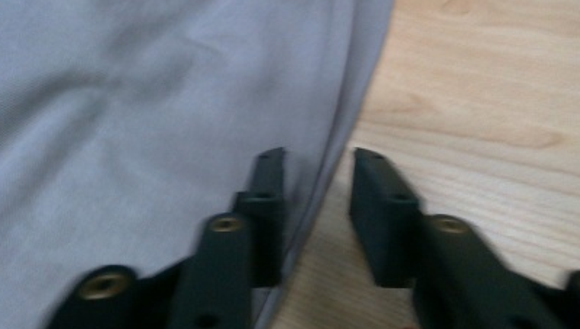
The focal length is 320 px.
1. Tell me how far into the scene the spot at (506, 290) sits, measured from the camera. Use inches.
About 2.1 in
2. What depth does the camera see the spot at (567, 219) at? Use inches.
About 4.2 in
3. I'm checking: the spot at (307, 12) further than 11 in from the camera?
No
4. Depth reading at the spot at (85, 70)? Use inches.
About 5.8 in
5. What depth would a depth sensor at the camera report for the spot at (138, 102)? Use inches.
About 5.2 in
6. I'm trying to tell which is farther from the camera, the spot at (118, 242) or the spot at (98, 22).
The spot at (98, 22)
